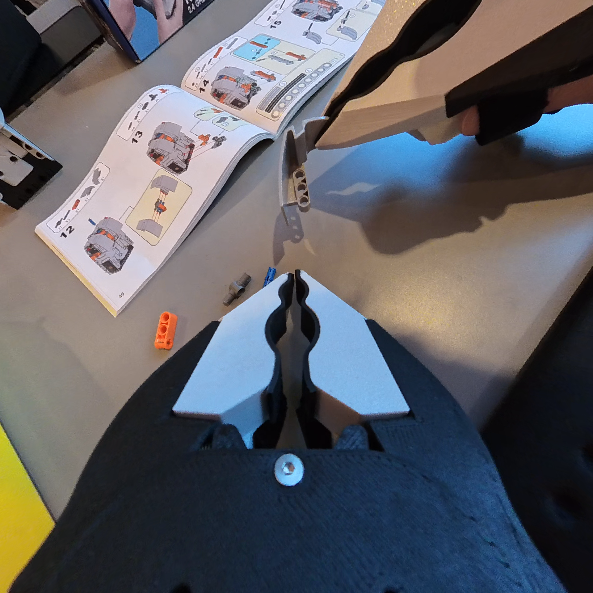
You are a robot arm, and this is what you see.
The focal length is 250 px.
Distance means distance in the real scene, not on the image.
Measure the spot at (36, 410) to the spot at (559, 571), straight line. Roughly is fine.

11 inches.

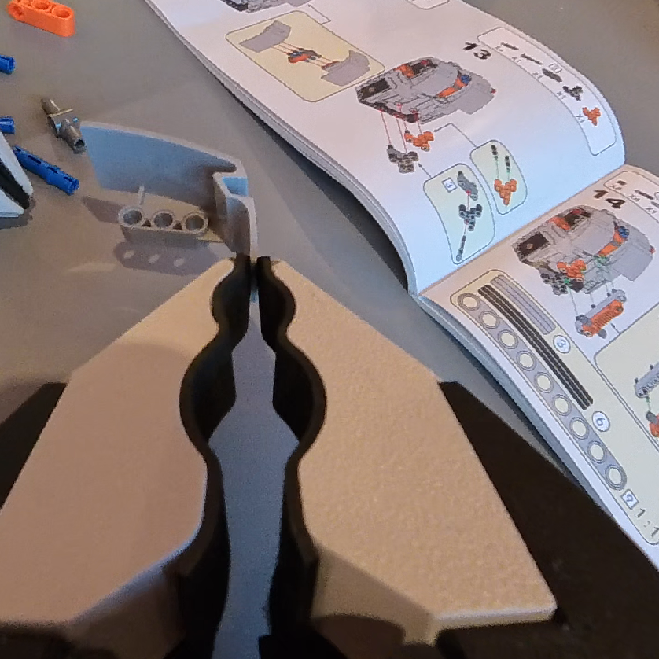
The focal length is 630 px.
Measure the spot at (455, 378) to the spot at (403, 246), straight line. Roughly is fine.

2 inches.

